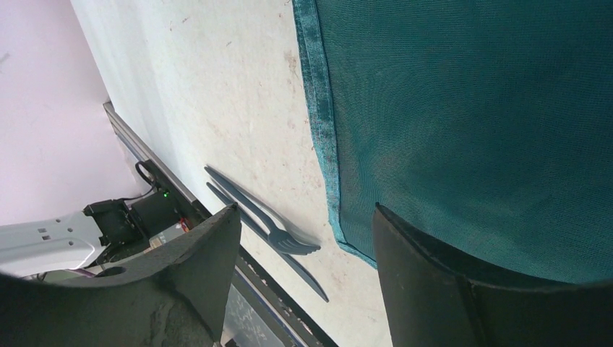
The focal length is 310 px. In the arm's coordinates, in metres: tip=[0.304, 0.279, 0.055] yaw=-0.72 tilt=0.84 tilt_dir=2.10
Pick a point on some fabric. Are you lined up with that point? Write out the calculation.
Fabric: at (458, 88)
Spot straight below the gripper: (361, 172)
Offset right in the picture ≈ 0.039 m
Offset up in the picture ≈ 0.061 m
Picture right, in the arm's axes = (cos(yaw), sin(yaw)) = (cos(-0.72), sin(-0.72)) = (0.752, -0.659)
Picture up, in the arm's axes = (-sin(yaw), cos(yaw)) = (0.659, 0.752)
Move = offset right × picture right + offset up × picture up = 0.039 × (0.752, -0.659) + 0.061 × (0.659, 0.752) = (0.070, 0.020) m
Goal = tip + move = (0.304, 0.279) + (0.070, 0.020) = (0.374, 0.299) m
Length of the move = √(0.070² + 0.020²) = 0.073 m
Lined up (within 0.02 m)? 0.073 ≥ 0.02, so no
